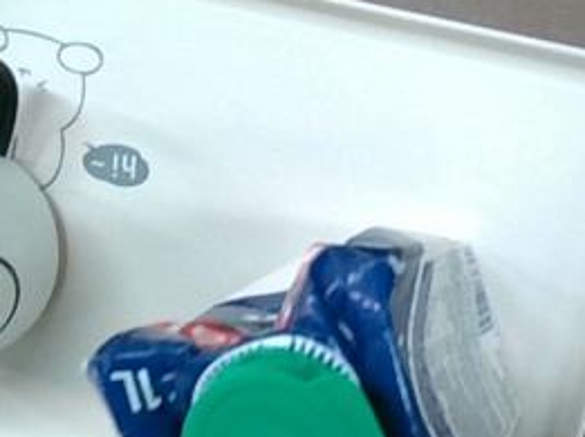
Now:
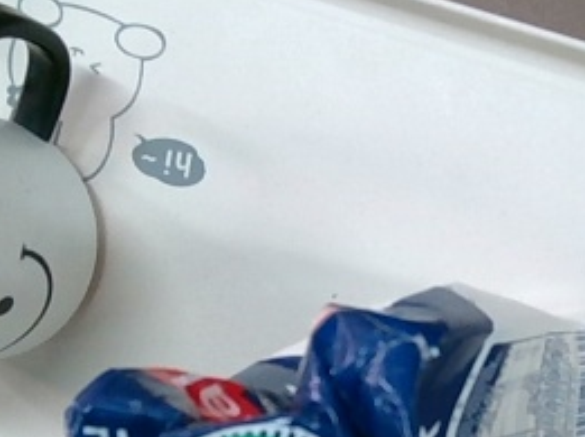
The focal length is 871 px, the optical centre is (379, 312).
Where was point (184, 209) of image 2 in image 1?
[134, 206]
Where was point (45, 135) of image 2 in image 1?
[2, 151]
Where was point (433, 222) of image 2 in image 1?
[356, 199]
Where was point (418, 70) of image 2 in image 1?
[330, 63]
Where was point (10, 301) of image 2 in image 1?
out of view
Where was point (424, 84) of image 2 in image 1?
[337, 75]
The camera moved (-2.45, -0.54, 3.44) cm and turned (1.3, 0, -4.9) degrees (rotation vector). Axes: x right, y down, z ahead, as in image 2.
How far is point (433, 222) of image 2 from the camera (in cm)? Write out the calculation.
In image 1: (356, 199)
Lens distortion: small
Corrected for the turn = (356, 199) rotated by (-1.3, 0, 4.9) degrees = (365, 217)
Shift in x = 365 - 433 = -68 px
Pixels from centre = 365 - 379 = -14 px
Depth = (focal length · move right - pixels from centre · move ahead) / shift = (871 · (-2.45) - (-14) · 3.44) / (-68) = (-2133.95 - (-48.16)) / (-68) = -2085.79 / (-68) = 30.7 cm
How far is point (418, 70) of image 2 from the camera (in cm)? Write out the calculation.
In image 1: (330, 63)
Lens distortion: small
Corrected for the turn = (330, 63) rotated by (-1.3, 0, 4.9) degrees = (351, 81)
Shift in x = 351 - 418 = -67 px
Pixels from centre = 351 - 379 = -28 px
Depth = (focal length · move right - pixels from centre · move ahead) / shift = (871 · (-2.45) - (-28) · 3.44) / (-67) = (-2133.95 - (-96.32)) / (-67) = -2037.63 / (-67) = 30.4 cm
